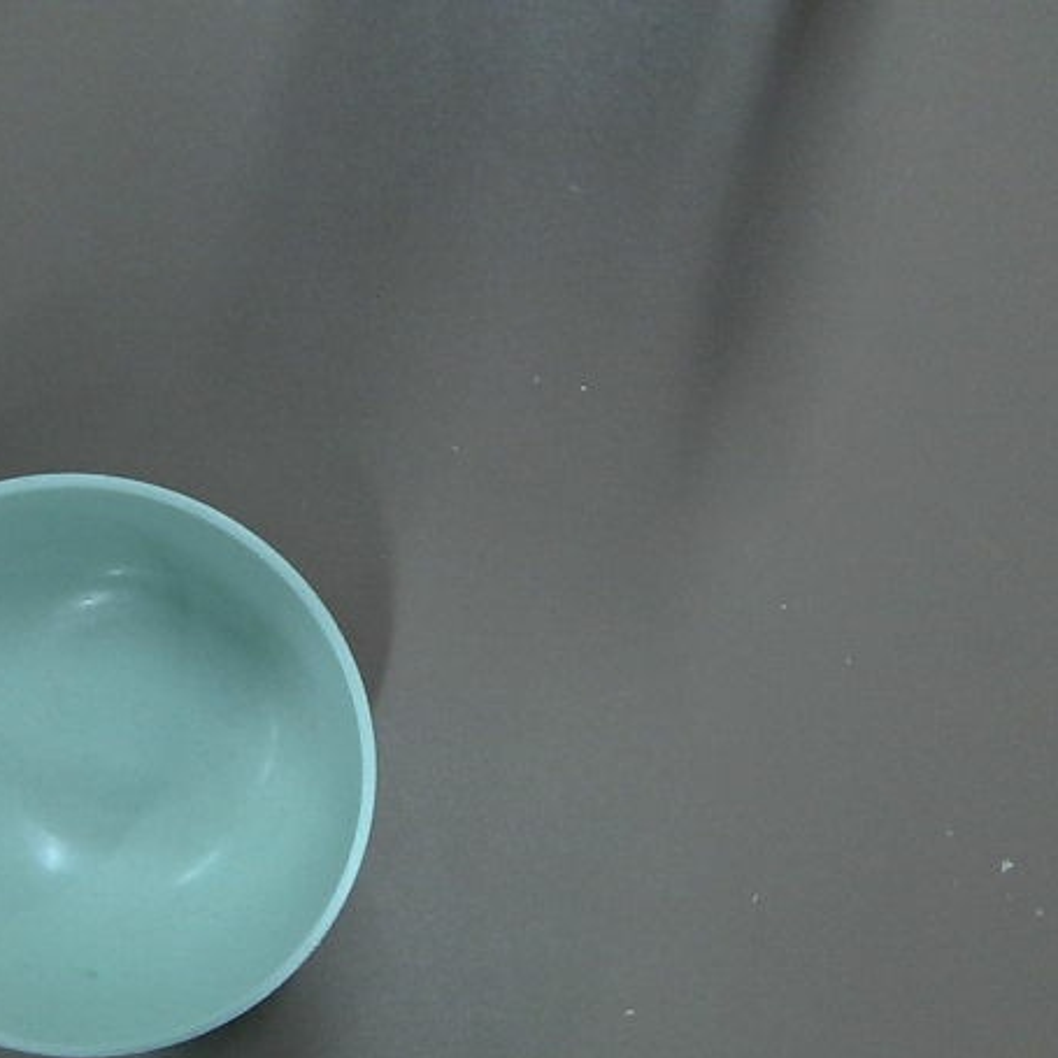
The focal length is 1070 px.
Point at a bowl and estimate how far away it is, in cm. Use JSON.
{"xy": [77, 738], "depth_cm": 29.0}
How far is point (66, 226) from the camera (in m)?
0.285
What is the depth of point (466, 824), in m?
0.301
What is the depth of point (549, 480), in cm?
29.3
